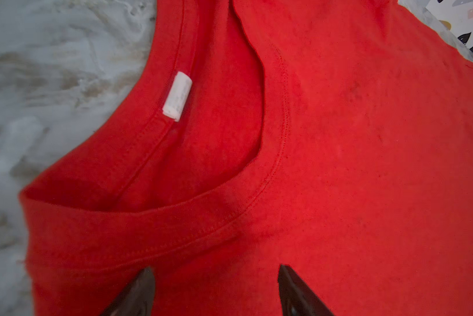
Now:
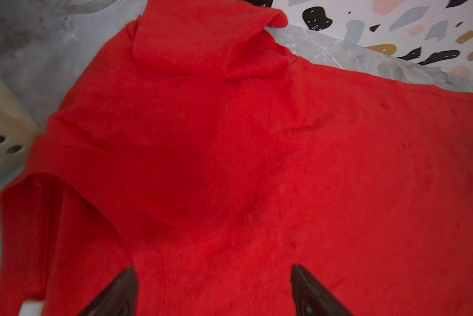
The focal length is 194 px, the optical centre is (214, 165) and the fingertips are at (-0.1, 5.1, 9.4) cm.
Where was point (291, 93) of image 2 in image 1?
[383, 15]
